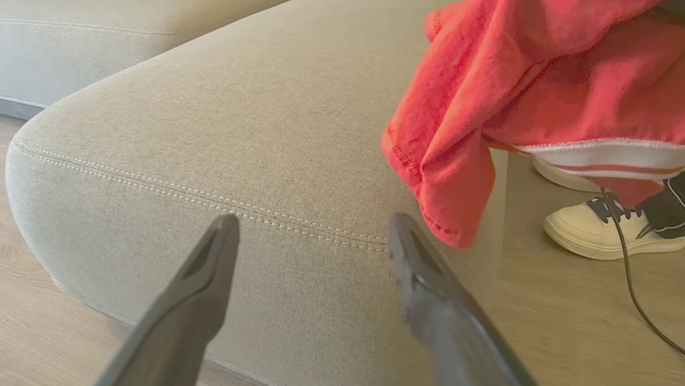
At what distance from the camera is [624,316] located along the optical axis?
25.60 inches

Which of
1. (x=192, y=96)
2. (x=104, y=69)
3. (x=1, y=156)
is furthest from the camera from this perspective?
(x=1, y=156)

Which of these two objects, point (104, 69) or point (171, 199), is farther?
point (104, 69)

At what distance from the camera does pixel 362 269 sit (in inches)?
11.63

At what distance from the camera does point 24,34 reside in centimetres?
86.2

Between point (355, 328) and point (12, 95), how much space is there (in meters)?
1.211

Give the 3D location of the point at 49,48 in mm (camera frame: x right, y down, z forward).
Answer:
(-699, -344, 855)

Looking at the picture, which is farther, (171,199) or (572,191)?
(572,191)

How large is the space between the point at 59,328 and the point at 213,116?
480mm

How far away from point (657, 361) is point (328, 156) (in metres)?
0.616

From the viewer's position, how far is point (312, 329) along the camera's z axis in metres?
0.325

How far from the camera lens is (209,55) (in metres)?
0.517

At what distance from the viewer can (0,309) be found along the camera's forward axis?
2.003ft

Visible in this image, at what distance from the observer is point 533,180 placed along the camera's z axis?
3.128 feet

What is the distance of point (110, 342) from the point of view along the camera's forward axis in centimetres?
57.1

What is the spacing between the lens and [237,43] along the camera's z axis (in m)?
0.555

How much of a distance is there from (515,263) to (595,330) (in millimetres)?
163

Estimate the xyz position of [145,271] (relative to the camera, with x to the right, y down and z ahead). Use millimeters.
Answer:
(-198, 79, 377)

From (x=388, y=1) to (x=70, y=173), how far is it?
0.682 m

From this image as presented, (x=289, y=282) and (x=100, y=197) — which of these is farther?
(x=100, y=197)

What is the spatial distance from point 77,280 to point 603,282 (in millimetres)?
837

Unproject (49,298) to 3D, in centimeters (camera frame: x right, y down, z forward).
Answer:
(-50.3, 18.1, 63.0)

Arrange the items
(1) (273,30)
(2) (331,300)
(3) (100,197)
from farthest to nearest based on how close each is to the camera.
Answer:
(1) (273,30), (3) (100,197), (2) (331,300)
